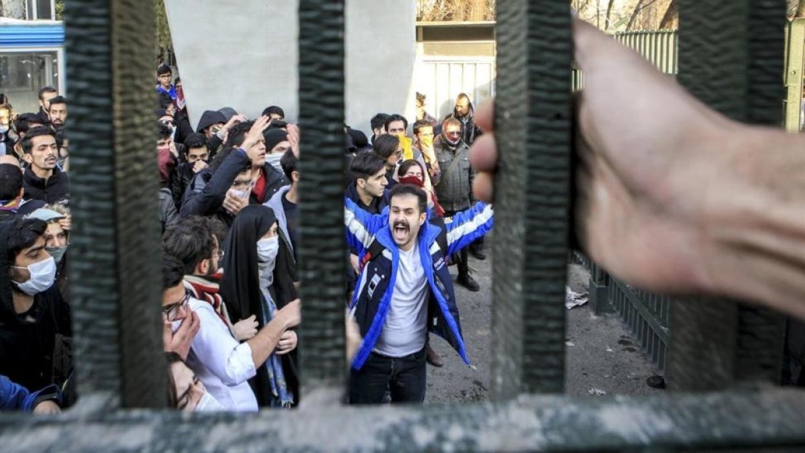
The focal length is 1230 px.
[request] Which object, the spot at pixel [762, 53] or the spot at pixel [408, 224], has more distance to the camera?
[reply] spot at pixel [408, 224]
[request] I'd like the distance from the camera to the person wearing face mask near [263, 296]. Use m. A rough figure will do.
[reply] 4.8
[request] How far does the person wearing face mask near [263, 296] sit from the blue scarf near [275, 364] in m? A rough figure will do.
[reply] 0.3
[request] Could you check if the spot at pixel [410, 268] is closer to the camera than 6 meters?
[reply] yes
[request] How far is the spot at pixel [762, 53] to the spot at pixel [408, 224] in m? A rough figure will do.
[reply] 2.7
